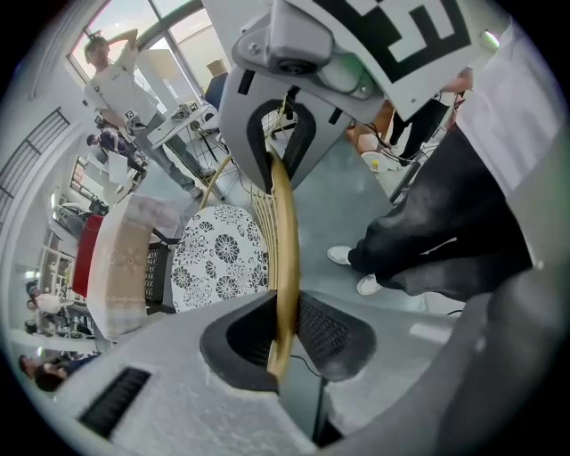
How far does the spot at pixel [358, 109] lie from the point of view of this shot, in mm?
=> 74
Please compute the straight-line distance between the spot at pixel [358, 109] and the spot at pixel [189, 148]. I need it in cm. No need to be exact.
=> 273
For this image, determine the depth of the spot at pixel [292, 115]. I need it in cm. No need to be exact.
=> 102
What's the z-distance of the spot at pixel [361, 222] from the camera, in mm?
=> 808
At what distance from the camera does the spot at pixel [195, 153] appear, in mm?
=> 1657
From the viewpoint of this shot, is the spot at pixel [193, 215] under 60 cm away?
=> nope
